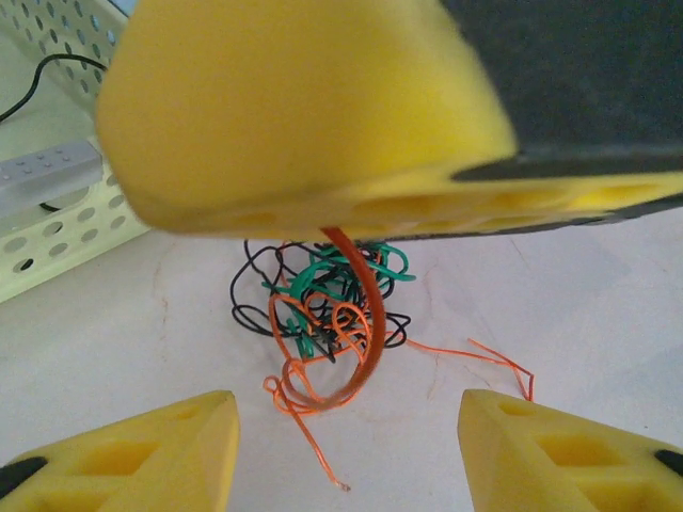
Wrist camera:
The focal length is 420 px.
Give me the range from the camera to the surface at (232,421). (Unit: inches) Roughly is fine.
4 inches.
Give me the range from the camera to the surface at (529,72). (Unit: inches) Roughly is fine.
1 inch.
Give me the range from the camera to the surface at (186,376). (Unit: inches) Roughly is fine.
8 inches.
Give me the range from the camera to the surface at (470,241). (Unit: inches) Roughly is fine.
13 inches.
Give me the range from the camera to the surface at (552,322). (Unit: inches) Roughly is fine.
12 inches.
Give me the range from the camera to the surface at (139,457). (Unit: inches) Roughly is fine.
3 inches.
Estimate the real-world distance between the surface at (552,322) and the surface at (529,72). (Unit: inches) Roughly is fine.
12 inches.
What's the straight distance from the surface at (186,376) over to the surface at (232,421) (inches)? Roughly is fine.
5 inches.
